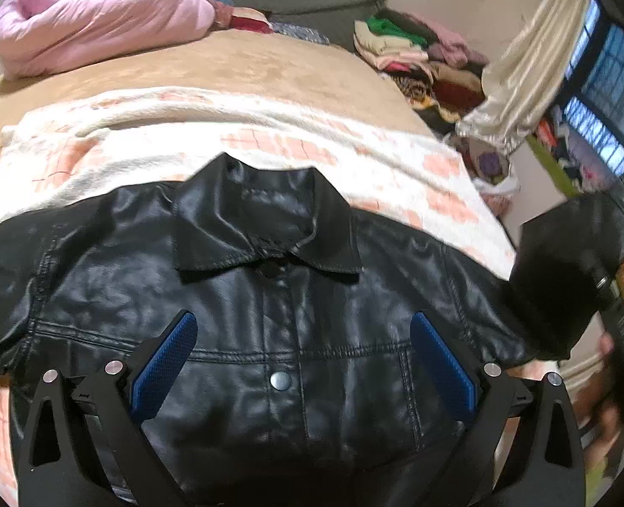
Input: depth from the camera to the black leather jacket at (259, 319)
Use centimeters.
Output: 21.2 cm
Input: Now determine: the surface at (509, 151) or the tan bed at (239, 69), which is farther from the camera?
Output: the surface at (509, 151)
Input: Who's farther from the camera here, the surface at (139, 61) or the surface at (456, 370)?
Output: the surface at (139, 61)
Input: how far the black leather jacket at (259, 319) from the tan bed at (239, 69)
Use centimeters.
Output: 68.0 cm
